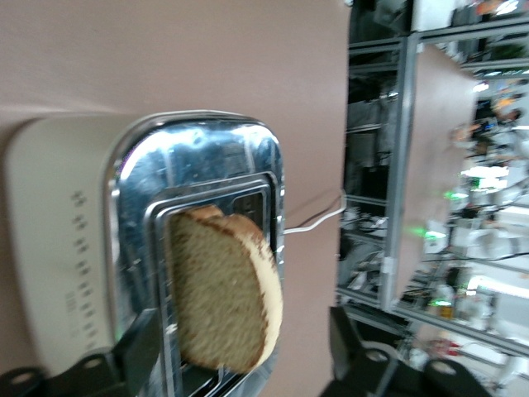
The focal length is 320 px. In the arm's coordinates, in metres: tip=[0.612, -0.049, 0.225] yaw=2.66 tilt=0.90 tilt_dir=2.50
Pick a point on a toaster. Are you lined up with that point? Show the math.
Toaster: pixel (96, 182)
Going straight down, the gripper lands at: (181, 285)
Gap right in the image ≈ -0.038 m
Gap up in the image ≈ 0.069 m
Image right, in the arm's axes = (cos(yaw), sin(yaw)) = (cos(2.66), sin(2.66)) = (-0.886, 0.463)
Image up, in the arm's axes = (-sin(yaw), cos(yaw)) = (-0.463, -0.886)
Move = gap right · image right + gap up · image up = -0.038 · (-0.886, 0.463) + 0.069 · (-0.463, -0.886) = (0.002, -0.079) m
Target = tip + move = (0.612, -0.049) + (0.002, -0.079) = (0.614, -0.128) m
Distance to move = √(0.002² + (-0.079)²) = 0.079 m
Lined up (within 0.02 m)? 0.079 ≥ 0.02, so no
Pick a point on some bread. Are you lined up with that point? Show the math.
Bread: pixel (221, 264)
Going straight down, the gripper lands at: (181, 285)
Gap right in the image ≈ 0.010 m
Gap up in the image ≈ 0.017 m
Image right, in the arm's axes = (cos(yaw), sin(yaw)) = (cos(2.66), sin(2.66)) = (-0.886, 0.463)
Image up, in the arm's axes = (-sin(yaw), cos(yaw)) = (-0.463, -0.886)
Move = gap right · image right + gap up · image up = 0.010 · (-0.886, 0.463) + 0.017 · (-0.463, -0.886) = (-0.017, -0.010) m
Target = tip + move = (0.612, -0.049) + (-0.017, -0.010) = (0.595, -0.059) m
Distance to move = √((-0.017)² + (-0.010)²) = 0.01972 m
Lined up (within 0.02 m)? 0.01972 < 0.02, so yes
